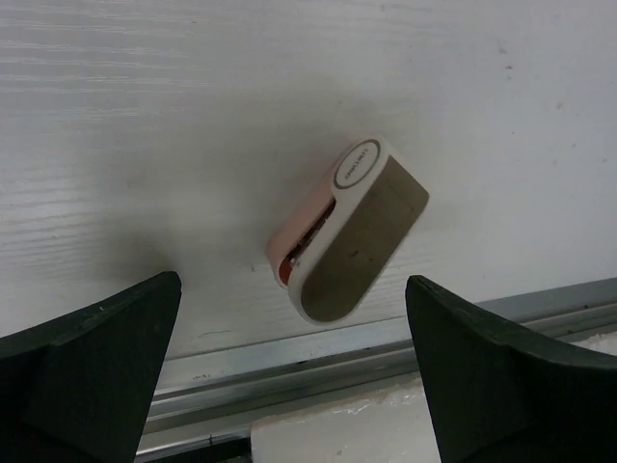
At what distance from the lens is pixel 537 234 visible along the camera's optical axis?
19.8 cm

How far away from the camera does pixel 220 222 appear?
0.473 feet

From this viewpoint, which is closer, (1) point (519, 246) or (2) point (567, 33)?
(2) point (567, 33)

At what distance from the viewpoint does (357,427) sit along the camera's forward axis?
23.3 centimetres

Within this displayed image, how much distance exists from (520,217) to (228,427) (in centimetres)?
18.8

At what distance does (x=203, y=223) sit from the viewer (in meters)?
0.142

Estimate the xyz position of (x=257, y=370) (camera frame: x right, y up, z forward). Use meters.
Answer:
(-0.023, -0.067, 0.188)

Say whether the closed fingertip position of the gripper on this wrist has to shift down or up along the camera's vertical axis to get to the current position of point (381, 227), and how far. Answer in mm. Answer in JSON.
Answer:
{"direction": "up", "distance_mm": 20}

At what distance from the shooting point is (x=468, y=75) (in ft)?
0.476

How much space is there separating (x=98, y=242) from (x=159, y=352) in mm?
45

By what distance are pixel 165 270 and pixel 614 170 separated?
224mm

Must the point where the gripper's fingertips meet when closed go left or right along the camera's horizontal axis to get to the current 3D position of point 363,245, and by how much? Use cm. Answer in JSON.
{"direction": "right", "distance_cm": 2.5}

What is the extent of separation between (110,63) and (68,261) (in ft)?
0.232

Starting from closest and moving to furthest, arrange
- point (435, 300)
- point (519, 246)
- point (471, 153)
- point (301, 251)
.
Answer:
1. point (435, 300)
2. point (301, 251)
3. point (471, 153)
4. point (519, 246)

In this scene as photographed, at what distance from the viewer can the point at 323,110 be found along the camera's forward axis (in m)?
0.135

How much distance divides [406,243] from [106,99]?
0.132 m

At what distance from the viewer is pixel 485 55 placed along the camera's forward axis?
0.470 feet

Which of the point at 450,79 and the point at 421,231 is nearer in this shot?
the point at 450,79

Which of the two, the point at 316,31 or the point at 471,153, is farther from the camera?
the point at 471,153

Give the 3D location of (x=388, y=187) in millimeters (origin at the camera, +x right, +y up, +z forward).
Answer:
(27, 16, 123)

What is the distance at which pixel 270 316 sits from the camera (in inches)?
6.80

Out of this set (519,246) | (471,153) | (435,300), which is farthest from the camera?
(519,246)

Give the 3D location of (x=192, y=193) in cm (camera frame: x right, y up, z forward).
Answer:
(-4.1, 1.6, 13.6)

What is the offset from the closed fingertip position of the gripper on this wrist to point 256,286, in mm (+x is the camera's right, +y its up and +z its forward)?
(-15, -4, 13)

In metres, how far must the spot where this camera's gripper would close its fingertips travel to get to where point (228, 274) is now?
0.027

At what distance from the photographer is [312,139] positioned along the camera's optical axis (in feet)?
0.457

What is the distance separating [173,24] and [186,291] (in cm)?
9.6
